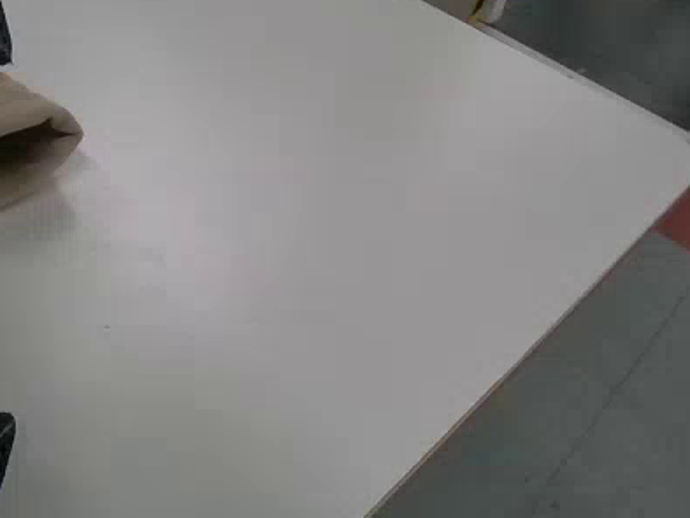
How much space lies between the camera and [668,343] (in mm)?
1732

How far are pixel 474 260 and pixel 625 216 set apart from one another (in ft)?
0.39

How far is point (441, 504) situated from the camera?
1205 mm

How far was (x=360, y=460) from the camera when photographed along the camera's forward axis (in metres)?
0.22

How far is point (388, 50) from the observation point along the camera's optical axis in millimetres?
472

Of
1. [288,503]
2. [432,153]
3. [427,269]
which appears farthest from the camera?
[432,153]

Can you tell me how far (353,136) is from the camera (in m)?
0.37

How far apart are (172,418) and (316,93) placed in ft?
0.78

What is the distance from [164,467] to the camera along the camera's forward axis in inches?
7.68

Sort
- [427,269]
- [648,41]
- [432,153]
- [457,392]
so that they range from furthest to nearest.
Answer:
1. [648,41]
2. [432,153]
3. [427,269]
4. [457,392]

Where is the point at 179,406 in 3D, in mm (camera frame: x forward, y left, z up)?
(212, 51, -46)

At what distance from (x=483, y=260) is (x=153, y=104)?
17.8 centimetres

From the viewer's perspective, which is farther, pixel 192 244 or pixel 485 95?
pixel 485 95

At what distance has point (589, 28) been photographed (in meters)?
3.71

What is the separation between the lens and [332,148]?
35.4 cm

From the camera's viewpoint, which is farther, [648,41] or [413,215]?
[648,41]

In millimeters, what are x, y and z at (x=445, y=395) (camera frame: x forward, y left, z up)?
(250, -35, -48)

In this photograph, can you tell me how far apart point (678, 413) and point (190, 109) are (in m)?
1.50

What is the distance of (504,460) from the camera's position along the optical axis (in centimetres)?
131.2

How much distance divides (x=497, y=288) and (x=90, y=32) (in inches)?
10.35

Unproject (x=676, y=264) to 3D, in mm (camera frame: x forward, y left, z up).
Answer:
(2036, -936, -13)

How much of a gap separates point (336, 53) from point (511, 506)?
102.2cm

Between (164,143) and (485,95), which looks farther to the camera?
(485,95)
